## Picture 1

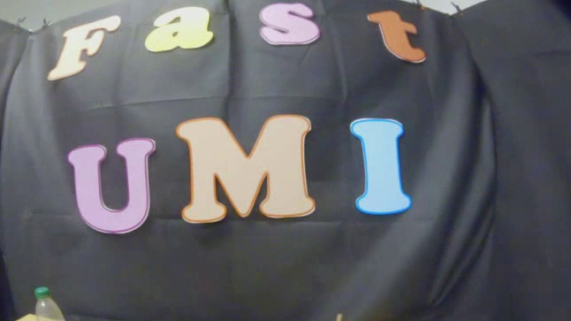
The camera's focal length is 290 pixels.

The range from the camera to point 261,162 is 0.716 metres.
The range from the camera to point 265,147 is 0.724 metres.
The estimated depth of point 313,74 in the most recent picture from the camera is 0.775 metres.
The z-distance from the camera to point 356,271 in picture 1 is 0.685 metres.
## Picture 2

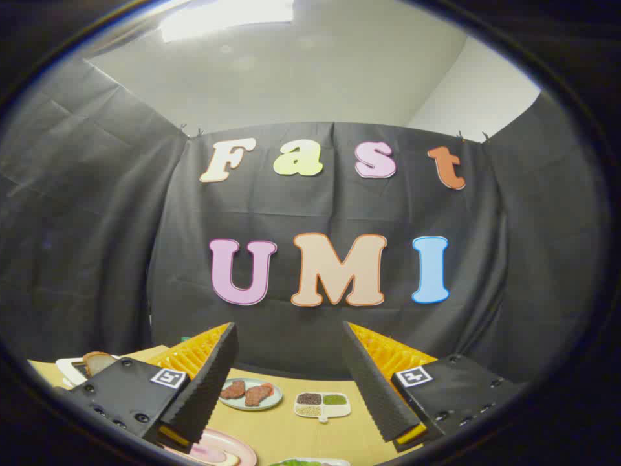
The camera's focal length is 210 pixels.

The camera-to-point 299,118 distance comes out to 1.874 metres.
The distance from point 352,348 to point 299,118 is 2.267 metres.
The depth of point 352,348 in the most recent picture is 0.110 metres.
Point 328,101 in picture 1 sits 0.760 metres from the camera.
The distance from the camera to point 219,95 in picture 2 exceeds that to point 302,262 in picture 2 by 0.700 metres.
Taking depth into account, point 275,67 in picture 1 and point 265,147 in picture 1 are 0.268 metres apart.
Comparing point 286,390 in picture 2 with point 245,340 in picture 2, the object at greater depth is point 245,340 in picture 2.
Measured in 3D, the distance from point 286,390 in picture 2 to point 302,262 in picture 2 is 0.532 metres.
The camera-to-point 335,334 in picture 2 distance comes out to 0.677 metres.
